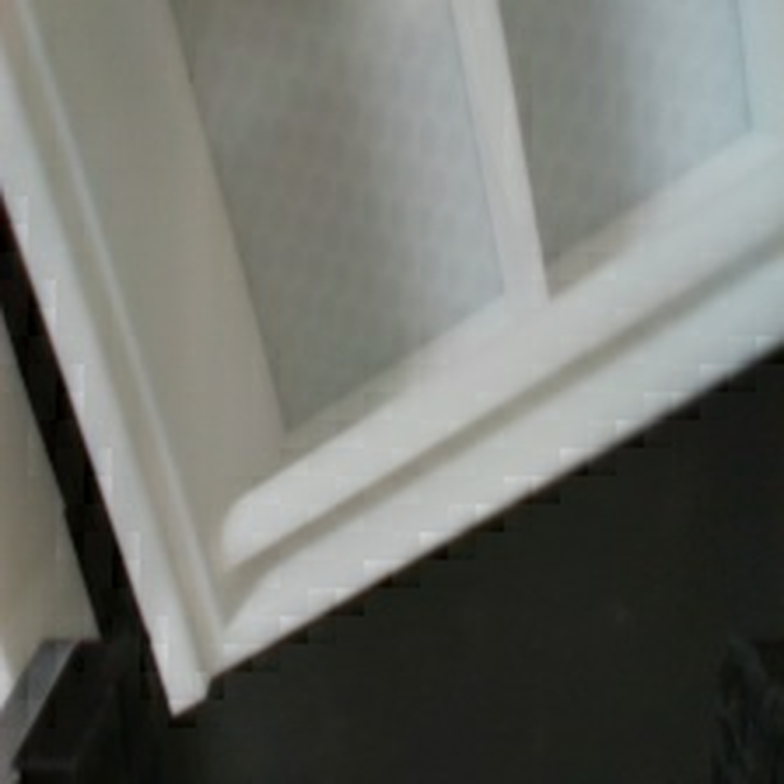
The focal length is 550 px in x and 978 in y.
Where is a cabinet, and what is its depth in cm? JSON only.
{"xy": [386, 211], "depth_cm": 13.9}
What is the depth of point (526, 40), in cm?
13.2
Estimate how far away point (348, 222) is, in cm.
13.9
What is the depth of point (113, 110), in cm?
9.8
